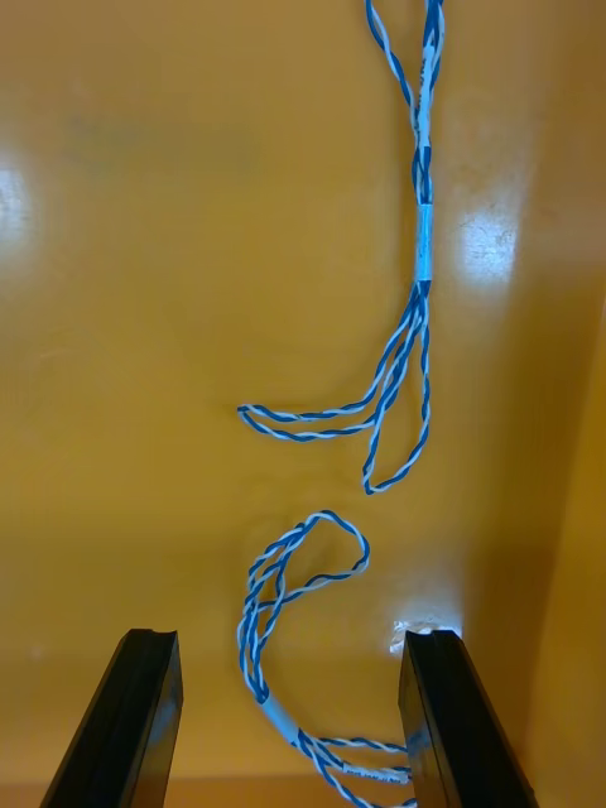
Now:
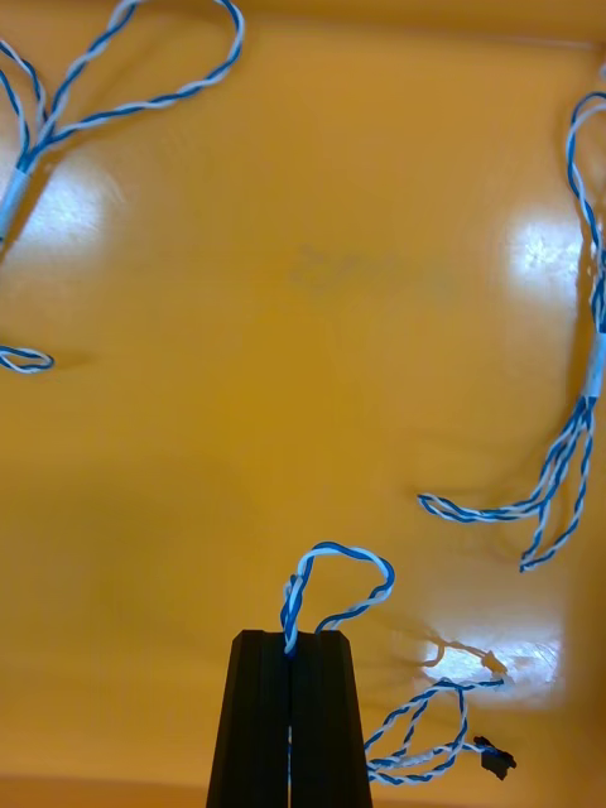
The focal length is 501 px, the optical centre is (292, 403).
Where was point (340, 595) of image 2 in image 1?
[170, 538]
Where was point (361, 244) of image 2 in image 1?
[140, 112]
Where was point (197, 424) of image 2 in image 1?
out of view
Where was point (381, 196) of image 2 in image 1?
[157, 53]
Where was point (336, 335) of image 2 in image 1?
[124, 223]
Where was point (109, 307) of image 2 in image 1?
out of view
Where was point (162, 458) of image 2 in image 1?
out of view
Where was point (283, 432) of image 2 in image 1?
[76, 344]
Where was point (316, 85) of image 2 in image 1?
out of view
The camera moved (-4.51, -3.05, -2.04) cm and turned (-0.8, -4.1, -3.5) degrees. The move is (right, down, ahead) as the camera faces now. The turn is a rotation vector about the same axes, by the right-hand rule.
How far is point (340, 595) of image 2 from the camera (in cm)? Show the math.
Match in image 1: (170, 538)
Lens distortion: small
Without the rotation = (170, 538) rotated by (0.8, 4.1, 3.5) degrees = (200, 522)
Disparity in x = 200 - 340 = -140 px
Pixels from centre = 200 - 292 = -92 px
Depth = (focal length * move right - pixels from centre * move ahead) / disparity = (501 * (-4.51) - (-92) * (-2.04)) / (-140) = (-2259.51 - 187.68) / (-140) = -2447.19 / (-140) = 17.5 cm
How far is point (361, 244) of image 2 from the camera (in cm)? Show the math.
Match in image 1: (140, 112)
Lens distortion: small
Without the rotation = (140, 112) rotated by (0.8, 4.1, 3.5) degrees = (195, 100)
Disparity in x = 195 - 361 = -166 px
Pixels from centre = 195 - 292 = -97 px
Depth = (focal length * move right - pixels from centre * move ahead) / disparity = (501 * (-4.51) - (-97) * (-2.04)) / (-166) = (-2259.51 - 197.88) / (-166) = -2457.39 / (-166) = 14.8 cm
